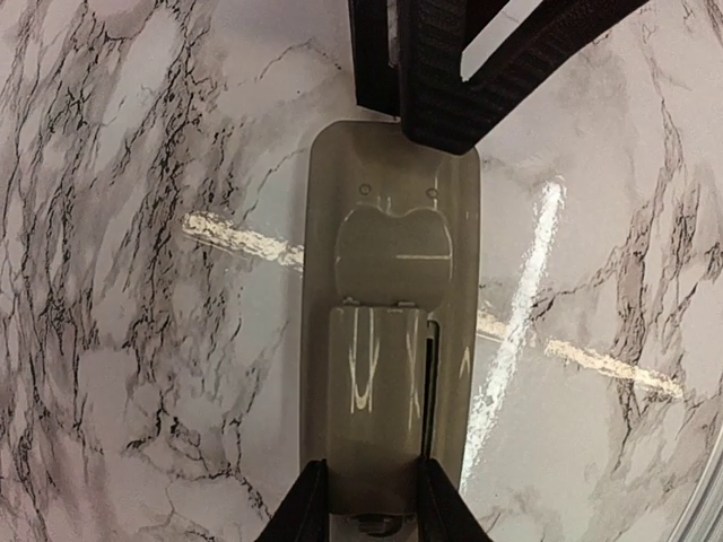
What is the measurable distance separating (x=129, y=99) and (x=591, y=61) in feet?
0.606

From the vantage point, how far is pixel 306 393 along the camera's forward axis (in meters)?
0.101

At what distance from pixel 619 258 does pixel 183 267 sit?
154mm

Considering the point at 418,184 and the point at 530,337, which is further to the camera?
the point at 530,337

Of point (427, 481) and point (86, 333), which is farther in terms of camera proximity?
point (86, 333)

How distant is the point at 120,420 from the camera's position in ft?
0.380

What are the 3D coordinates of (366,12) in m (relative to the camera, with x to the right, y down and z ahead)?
(-0.001, -0.073, 0.087)

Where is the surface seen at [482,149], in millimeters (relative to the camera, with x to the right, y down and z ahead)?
(38, -43, 119)

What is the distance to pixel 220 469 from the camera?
11.6cm

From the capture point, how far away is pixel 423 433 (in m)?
0.096

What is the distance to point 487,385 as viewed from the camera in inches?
4.65

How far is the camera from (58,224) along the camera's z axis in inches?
4.56

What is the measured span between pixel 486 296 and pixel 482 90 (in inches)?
2.76

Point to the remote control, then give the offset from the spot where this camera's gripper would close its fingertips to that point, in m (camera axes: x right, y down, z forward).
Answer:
(390, 340), offset (0.004, -0.038, -0.003)

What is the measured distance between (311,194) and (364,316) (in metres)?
0.038

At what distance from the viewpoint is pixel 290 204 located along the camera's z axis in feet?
0.386

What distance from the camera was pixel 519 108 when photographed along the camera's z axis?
0.119m
